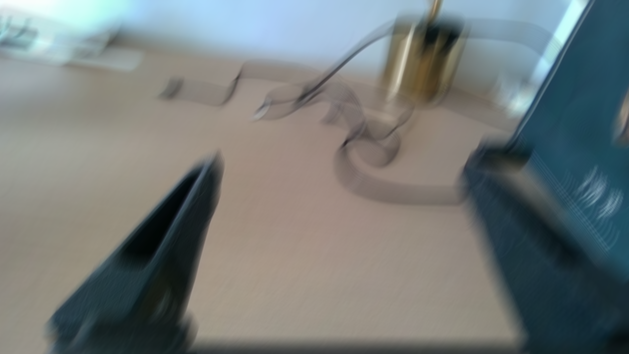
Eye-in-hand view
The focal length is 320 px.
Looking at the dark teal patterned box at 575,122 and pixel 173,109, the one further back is pixel 173,109.
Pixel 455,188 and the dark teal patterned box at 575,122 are 0.138 m apart.
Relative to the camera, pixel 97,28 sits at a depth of 0.545 m.
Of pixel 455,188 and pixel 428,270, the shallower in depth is pixel 428,270.
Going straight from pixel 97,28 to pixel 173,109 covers 0.272 m.
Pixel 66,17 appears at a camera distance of 0.566 m.
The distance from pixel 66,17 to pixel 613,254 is 0.845 m.
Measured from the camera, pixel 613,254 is 0.273 m away.
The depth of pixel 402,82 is 0.518 m.
